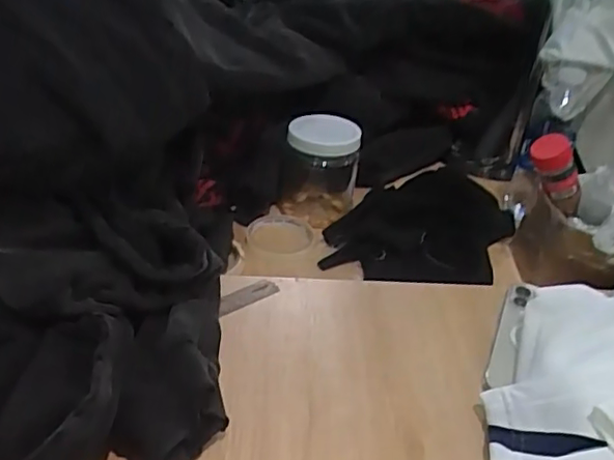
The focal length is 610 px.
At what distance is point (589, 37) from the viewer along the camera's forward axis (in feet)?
2.481

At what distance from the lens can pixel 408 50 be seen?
91.8 centimetres

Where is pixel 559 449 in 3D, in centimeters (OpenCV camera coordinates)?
(18.6, 16.1, 45.7)

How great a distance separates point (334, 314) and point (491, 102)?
0.556 metres

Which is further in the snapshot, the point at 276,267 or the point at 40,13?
the point at 276,267

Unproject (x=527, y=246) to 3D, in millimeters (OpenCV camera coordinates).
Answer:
(272, 20, 767)

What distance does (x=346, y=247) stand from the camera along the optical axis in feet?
2.471

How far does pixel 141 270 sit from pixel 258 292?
11.9 cm

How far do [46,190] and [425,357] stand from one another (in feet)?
1.233

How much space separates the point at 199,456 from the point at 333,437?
4.15 inches

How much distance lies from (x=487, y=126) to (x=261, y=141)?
1.399 feet

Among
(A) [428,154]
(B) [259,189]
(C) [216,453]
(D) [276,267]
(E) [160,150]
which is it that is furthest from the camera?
(A) [428,154]

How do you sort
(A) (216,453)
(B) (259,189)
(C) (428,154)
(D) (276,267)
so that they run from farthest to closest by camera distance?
(C) (428,154)
(B) (259,189)
(D) (276,267)
(A) (216,453)

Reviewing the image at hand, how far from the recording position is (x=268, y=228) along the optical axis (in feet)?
2.587

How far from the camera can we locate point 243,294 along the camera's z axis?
0.614m

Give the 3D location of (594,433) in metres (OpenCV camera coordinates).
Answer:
(0.211, 0.150, 0.458)

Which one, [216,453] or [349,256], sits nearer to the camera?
[216,453]

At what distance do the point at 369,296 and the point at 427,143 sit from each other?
440 mm

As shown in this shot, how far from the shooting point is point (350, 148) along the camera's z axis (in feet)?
2.460

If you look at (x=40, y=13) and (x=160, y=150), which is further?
(x=160, y=150)

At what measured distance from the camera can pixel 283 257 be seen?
2.392ft

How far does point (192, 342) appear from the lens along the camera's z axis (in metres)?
0.505

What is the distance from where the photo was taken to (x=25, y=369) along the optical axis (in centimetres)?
46.0
